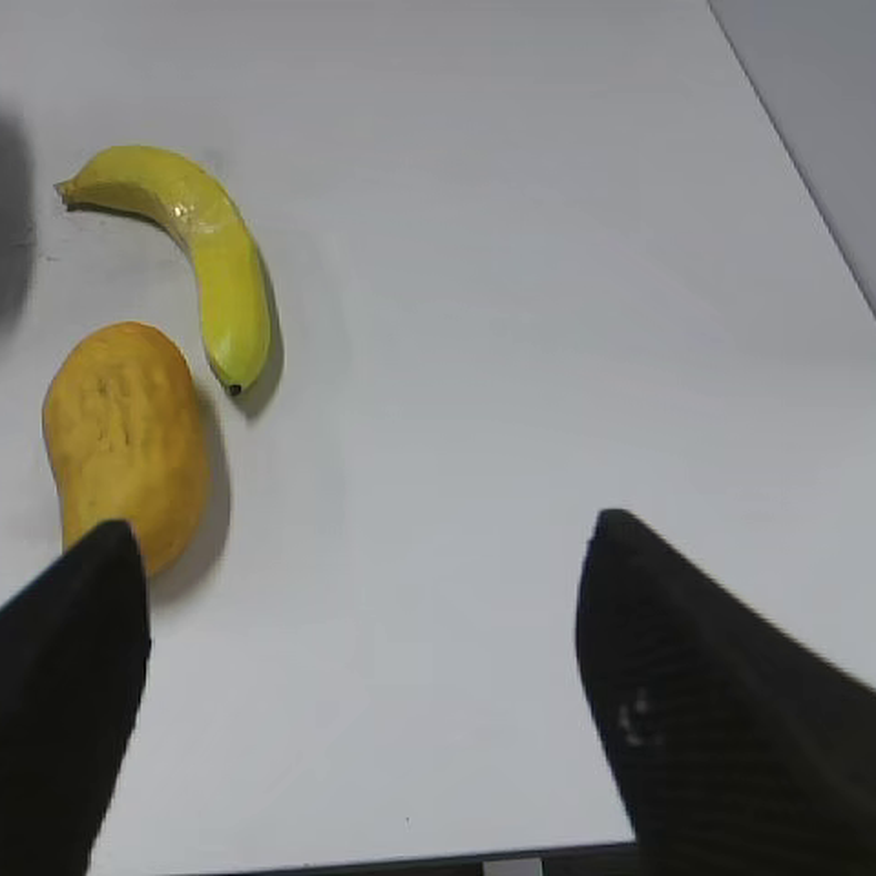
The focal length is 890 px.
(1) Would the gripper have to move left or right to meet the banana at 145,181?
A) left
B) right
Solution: A)
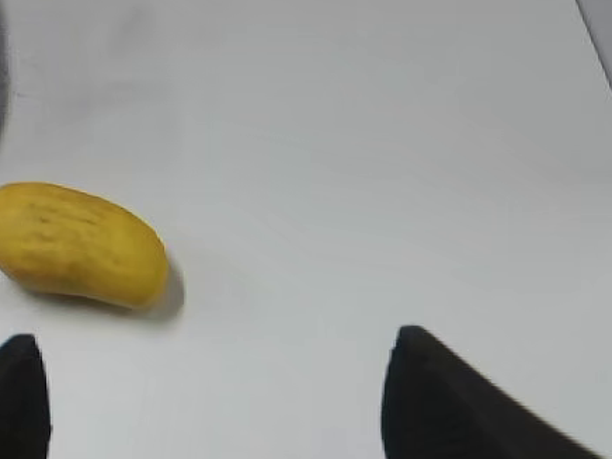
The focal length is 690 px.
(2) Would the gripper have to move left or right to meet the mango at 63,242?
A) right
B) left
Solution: B)
